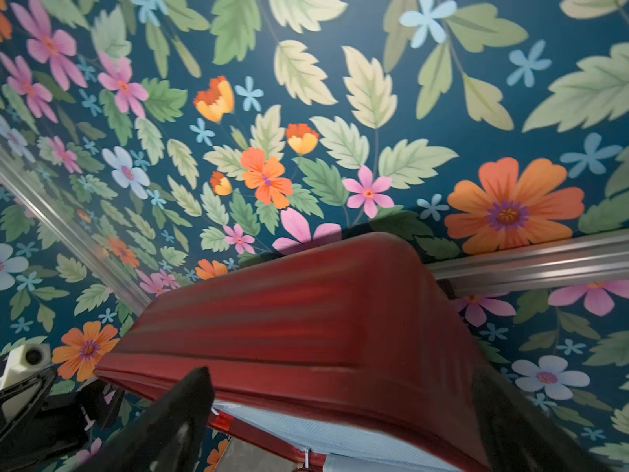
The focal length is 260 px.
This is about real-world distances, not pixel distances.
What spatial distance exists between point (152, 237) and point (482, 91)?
598mm

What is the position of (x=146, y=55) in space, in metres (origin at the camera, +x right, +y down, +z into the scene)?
(-0.192, -0.195, 0.319)

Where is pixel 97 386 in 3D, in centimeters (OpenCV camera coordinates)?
(-28.9, 18.9, 39.2)

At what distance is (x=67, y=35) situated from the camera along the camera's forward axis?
0.35m

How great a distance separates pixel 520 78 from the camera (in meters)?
0.18

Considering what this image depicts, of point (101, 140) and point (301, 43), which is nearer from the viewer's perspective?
point (301, 43)

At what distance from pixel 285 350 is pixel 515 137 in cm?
23.8

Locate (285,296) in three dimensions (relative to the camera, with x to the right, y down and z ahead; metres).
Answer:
(-0.020, 0.042, 0.204)

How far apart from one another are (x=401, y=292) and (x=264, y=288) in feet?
0.39

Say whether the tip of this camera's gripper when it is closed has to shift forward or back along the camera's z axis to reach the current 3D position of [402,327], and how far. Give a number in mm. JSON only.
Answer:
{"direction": "forward", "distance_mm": 50}

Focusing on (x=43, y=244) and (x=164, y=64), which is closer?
(x=164, y=64)

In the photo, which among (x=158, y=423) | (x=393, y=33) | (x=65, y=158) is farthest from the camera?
(x=65, y=158)

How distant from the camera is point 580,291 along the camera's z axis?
0.26 metres

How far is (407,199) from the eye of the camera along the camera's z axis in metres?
0.28

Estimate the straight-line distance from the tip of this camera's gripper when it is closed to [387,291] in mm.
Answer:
76

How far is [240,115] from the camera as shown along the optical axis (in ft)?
1.02

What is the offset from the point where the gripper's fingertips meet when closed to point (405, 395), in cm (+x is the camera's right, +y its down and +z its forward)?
(3.5, 2.2, 2.7)

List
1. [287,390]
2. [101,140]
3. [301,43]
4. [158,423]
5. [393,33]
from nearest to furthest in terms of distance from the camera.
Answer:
1. [158,423]
2. [287,390]
3. [393,33]
4. [301,43]
5. [101,140]

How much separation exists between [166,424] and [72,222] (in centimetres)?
80.2

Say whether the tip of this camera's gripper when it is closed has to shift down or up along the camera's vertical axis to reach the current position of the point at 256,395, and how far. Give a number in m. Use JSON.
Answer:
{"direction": "down", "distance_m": 0.035}

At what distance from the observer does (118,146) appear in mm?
438

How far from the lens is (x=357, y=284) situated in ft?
0.55

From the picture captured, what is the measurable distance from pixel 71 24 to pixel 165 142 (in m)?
0.15

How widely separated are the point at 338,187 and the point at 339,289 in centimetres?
16.5

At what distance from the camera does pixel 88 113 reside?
0.42 meters

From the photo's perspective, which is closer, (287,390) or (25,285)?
(287,390)

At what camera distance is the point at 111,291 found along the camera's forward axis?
0.75 meters
